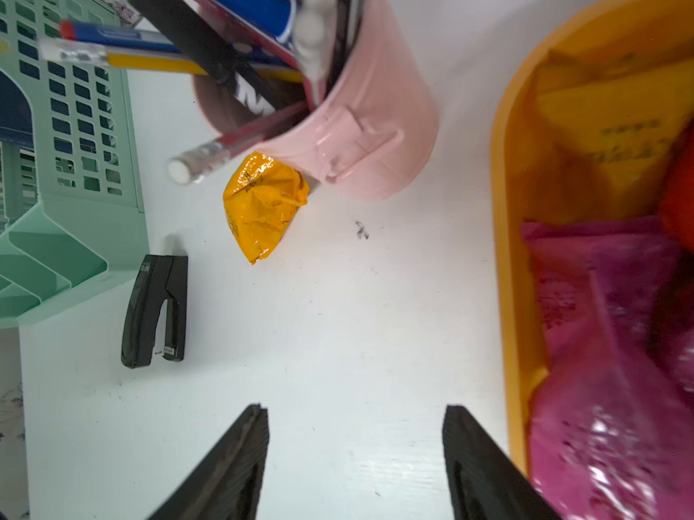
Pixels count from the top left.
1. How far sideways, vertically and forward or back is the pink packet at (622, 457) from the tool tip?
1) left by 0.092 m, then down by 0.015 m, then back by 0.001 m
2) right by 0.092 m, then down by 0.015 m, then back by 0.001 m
2
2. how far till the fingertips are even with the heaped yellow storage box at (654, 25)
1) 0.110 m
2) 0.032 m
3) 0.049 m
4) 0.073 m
4
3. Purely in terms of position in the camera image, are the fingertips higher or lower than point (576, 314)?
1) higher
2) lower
2
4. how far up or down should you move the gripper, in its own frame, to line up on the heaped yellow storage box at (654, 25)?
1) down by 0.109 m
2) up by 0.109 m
2
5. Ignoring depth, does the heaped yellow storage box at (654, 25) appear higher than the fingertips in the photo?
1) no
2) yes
2
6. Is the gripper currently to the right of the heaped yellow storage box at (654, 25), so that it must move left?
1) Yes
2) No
2
